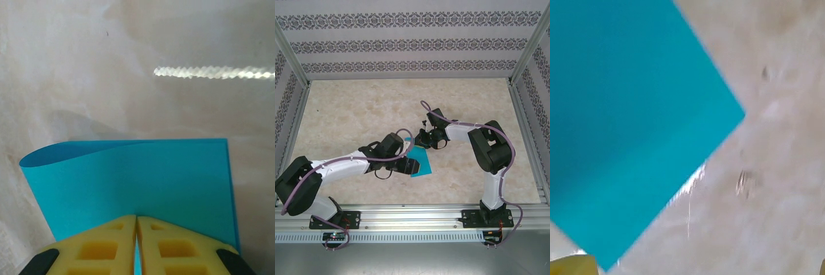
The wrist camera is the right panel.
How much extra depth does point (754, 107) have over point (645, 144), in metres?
0.031 m.
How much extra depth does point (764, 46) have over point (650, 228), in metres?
0.030 m.
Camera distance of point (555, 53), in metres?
0.141 m.
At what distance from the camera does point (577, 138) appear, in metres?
0.147 m.
